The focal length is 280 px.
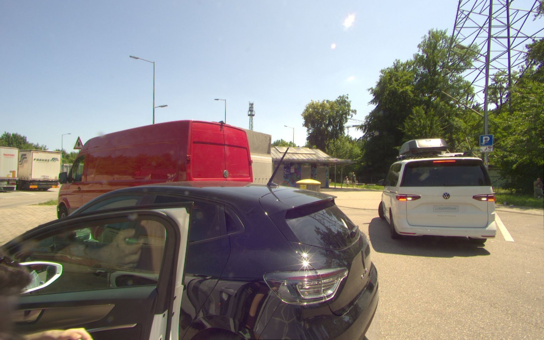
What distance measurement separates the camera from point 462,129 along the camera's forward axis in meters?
47.6

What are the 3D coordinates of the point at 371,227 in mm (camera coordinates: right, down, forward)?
(2889, 1490, 8153)

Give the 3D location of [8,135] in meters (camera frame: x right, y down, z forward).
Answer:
(-63.12, -9.17, 66.43)

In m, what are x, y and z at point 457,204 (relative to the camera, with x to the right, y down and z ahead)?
(3.70, 0.57, 5.57)

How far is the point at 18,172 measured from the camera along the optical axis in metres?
25.4

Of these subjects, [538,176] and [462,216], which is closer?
[462,216]

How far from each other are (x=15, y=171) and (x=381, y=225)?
31644 mm

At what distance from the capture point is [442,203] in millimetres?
5645

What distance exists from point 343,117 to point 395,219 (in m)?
60.2

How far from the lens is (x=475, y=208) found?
550 centimetres

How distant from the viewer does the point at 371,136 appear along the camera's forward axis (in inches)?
2178

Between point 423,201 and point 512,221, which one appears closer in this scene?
point 423,201

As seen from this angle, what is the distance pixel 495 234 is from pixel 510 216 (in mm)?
6853

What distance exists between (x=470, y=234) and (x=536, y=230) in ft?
13.6

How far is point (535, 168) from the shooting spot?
79.6 ft

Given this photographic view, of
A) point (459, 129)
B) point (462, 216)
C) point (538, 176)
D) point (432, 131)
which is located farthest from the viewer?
point (459, 129)

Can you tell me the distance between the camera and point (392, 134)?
52.2 metres

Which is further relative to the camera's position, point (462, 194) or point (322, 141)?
point (322, 141)

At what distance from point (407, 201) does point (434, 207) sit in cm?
52

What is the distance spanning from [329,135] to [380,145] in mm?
15822

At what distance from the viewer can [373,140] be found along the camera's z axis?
50.8m

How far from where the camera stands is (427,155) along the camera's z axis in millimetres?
6746

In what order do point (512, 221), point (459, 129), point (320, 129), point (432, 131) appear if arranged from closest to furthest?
point (512, 221)
point (432, 131)
point (459, 129)
point (320, 129)
